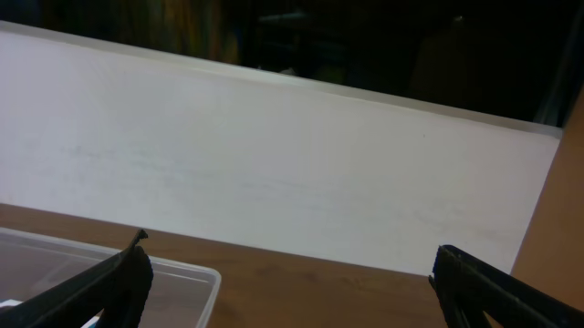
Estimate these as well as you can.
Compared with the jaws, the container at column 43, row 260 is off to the left.
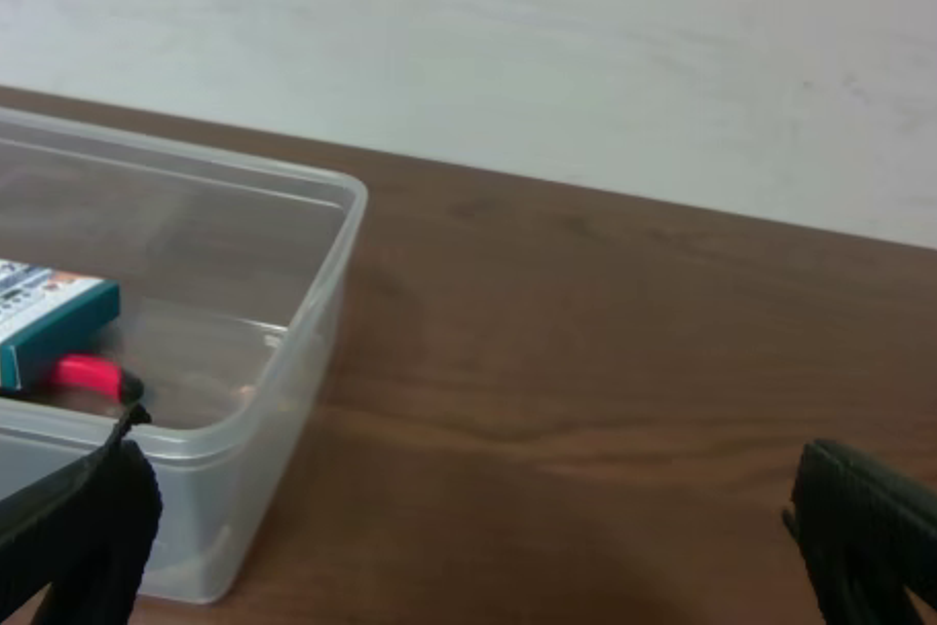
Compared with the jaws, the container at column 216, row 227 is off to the left.
